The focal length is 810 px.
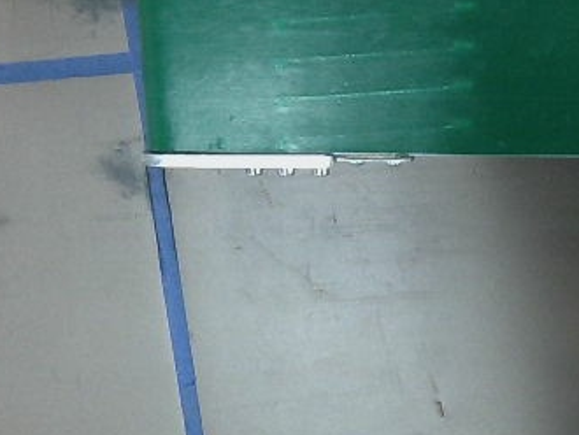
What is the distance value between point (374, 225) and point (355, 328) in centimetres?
5.8

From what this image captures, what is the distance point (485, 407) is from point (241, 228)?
163 millimetres

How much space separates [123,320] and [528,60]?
25.7 centimetres

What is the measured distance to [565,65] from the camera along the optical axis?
1.050 ft

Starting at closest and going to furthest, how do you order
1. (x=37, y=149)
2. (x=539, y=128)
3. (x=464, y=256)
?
(x=539, y=128) < (x=464, y=256) < (x=37, y=149)

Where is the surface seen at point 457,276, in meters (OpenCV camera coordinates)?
(0.087, 0.030, 0.416)

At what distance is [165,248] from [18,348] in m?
0.104

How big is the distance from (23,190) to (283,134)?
0.170 metres

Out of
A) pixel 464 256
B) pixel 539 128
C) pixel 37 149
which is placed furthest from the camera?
pixel 37 149

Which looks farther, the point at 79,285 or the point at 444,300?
the point at 79,285

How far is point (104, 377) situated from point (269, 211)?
135 mm

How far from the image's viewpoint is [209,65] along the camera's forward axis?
347 millimetres

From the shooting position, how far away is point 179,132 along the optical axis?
1.165ft

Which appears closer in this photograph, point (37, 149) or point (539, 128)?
point (539, 128)

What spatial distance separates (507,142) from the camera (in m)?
0.331

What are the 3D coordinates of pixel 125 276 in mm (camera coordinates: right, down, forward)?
(-86, 32, 449)

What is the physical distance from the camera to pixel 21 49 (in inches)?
17.03

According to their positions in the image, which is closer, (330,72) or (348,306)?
(330,72)

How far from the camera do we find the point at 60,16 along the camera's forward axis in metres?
0.426

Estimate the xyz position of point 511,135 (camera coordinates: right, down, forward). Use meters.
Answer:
(0.091, -0.034, 0.330)

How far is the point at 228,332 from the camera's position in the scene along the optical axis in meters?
0.444

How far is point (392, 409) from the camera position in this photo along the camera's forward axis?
1.433ft

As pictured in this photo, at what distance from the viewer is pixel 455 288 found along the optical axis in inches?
16.42
